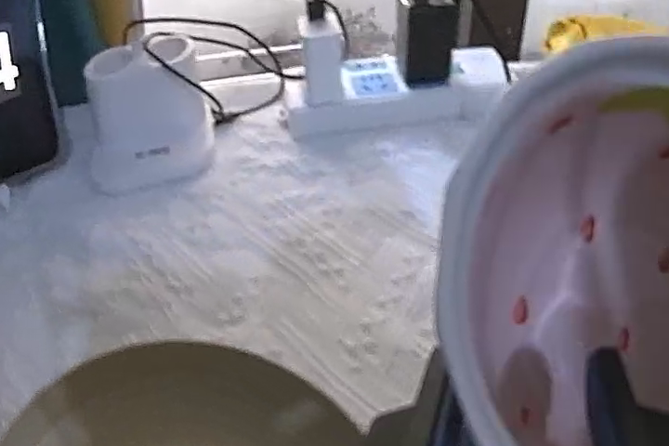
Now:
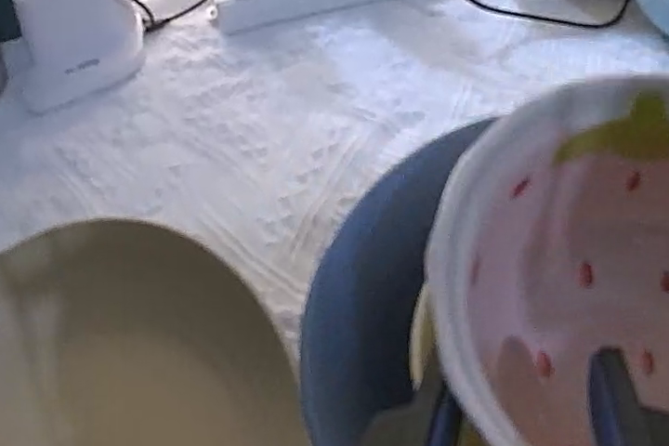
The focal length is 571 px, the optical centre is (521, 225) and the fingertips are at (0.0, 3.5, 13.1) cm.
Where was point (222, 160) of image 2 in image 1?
[301, 276]
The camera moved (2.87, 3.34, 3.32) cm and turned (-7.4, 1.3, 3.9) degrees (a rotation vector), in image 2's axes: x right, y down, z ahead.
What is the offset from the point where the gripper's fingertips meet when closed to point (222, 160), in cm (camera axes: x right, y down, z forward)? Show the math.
In image 1: (301, 276)
Lens distortion: too large to triangulate
Depth by eye ≈ 27.4 cm
Right of the camera ≈ -16.0 cm
Down from the camera ≈ -3.5 cm
From the fingertips = (right, down, depth) − fingertips = (-16.0, -3.5, 27.4) − (0.0, 3.5, 13.1) = (-16.0, -7.0, 14.3) cm
Between the fingers? no
